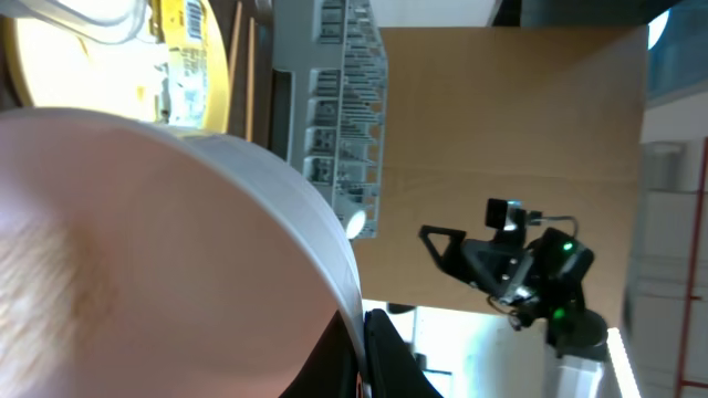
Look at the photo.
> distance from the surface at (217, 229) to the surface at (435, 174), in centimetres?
96 centimetres
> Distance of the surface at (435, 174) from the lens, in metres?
1.04 metres
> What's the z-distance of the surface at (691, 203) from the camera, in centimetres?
311 centimetres
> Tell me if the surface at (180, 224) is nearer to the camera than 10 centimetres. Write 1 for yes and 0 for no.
0
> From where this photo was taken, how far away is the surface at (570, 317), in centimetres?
48 centimetres
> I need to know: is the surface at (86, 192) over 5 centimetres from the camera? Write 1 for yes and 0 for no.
1
